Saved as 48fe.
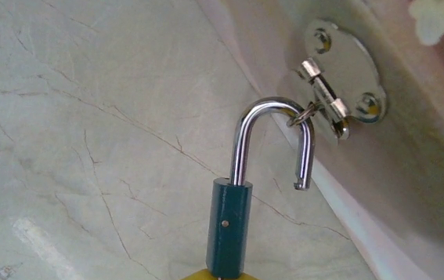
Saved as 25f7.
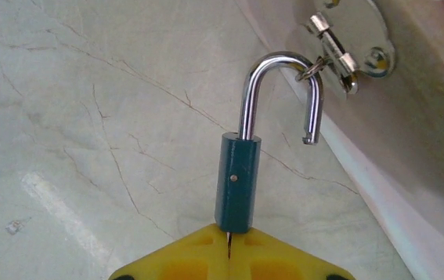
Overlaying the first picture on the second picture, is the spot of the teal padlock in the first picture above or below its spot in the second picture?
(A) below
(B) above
A
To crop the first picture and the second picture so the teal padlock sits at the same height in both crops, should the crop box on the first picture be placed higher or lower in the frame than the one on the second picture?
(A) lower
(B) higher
A
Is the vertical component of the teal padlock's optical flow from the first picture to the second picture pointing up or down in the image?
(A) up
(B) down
A
